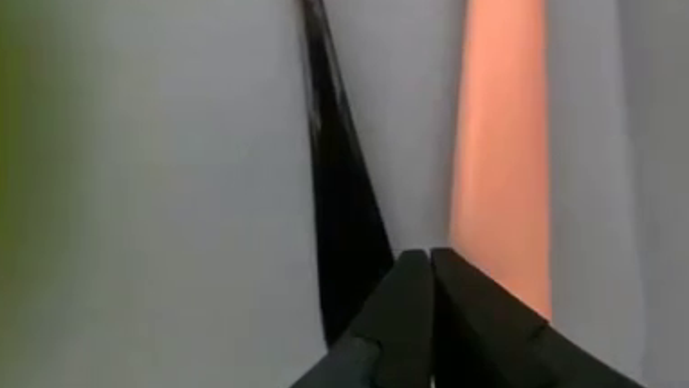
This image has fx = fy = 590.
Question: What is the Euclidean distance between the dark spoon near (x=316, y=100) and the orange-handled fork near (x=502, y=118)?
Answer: 3.6 cm

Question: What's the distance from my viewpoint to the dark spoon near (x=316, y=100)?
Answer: 11.3 cm

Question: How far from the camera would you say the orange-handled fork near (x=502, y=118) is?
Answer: 10.6 cm

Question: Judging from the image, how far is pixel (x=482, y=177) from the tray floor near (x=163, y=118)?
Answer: 6.3 cm

